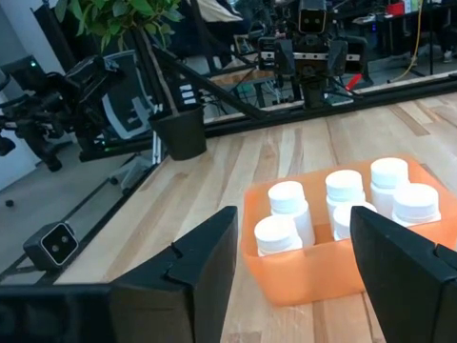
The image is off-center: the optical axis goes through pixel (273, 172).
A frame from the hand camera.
Could you estimate the x, y, z coordinates of the bottle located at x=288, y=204 relative to the camera? I'd like them in inches, and the axes are x right, y down, z forward.
0.6, 1.2, 10.6

